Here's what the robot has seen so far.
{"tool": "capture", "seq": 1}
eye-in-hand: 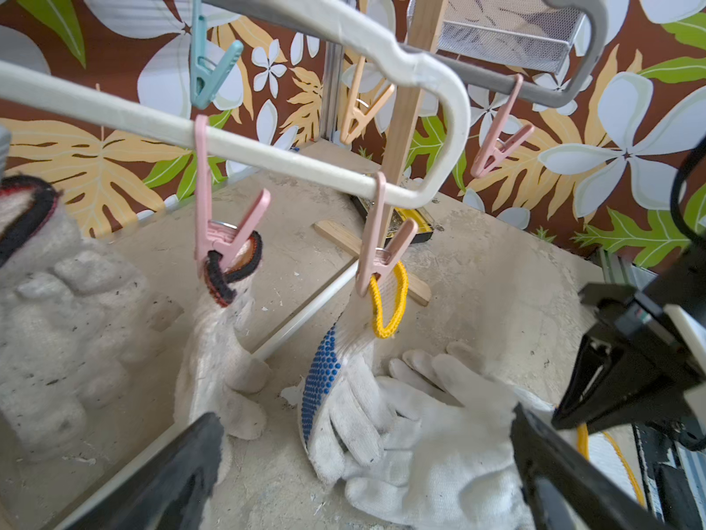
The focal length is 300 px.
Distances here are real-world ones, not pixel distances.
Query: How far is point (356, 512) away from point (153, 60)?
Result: 21.7 inches.
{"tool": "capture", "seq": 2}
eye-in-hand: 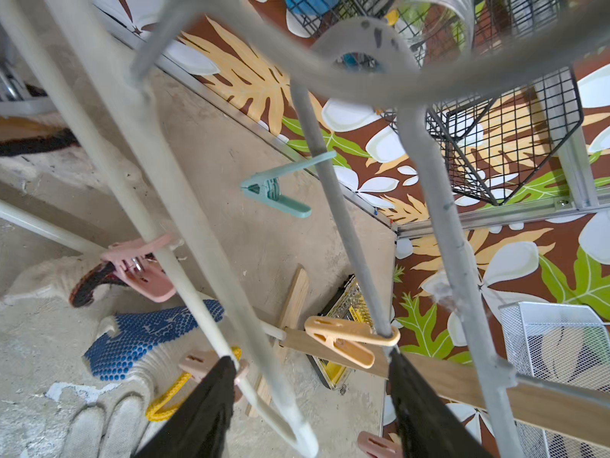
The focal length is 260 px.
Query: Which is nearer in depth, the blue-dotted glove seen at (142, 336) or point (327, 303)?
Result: The blue-dotted glove seen at (142, 336).
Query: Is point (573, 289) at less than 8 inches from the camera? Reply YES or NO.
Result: NO.
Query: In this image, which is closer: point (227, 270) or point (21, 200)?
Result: Point (227, 270).
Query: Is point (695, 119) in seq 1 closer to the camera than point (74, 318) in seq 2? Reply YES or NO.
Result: NO.
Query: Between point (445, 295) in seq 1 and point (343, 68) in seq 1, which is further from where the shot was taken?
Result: Point (343, 68) in seq 1.
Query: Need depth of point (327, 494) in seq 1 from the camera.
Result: 10.5 inches.
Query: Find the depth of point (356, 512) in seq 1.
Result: 10.3 inches.
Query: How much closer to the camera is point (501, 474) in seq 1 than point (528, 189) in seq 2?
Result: 10.8 inches.
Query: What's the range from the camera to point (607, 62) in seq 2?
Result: 10.8 inches.
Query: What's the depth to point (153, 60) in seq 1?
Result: 16.1 inches.
